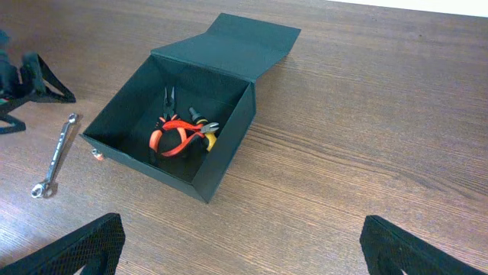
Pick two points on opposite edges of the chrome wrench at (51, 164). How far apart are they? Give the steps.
Actual span: about 16.0 cm
Opposite edges: (36, 197), (76, 114)
Span in the image = sqrt((76 - 36)^2 + (197 - 114)^2) = 92 px
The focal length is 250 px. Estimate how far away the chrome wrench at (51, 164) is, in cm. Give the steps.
Depth = focal length * actual span / span in the image = 250 * 16.0 / 92 = 43.5 cm
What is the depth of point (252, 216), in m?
0.36
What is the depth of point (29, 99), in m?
0.30
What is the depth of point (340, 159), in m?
0.39
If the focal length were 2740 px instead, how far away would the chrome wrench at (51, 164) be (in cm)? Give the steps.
Depth = focal length * actual span / span in the image = 2740 * 16.0 / 92 = 476.5 cm
